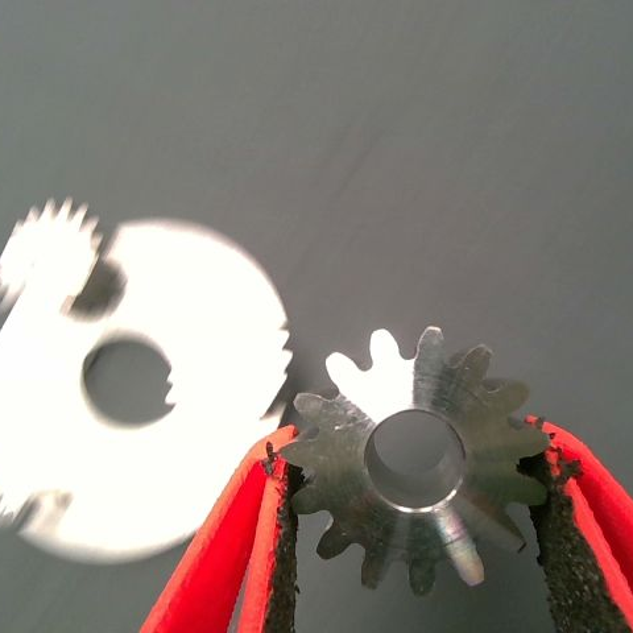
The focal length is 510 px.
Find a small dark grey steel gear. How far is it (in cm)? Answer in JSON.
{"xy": [416, 528], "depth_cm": 7.7}
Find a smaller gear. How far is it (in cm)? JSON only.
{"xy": [52, 247], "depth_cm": 22.4}
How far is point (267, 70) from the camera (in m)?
0.259
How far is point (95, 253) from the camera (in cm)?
22.7
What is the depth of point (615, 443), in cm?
21.2
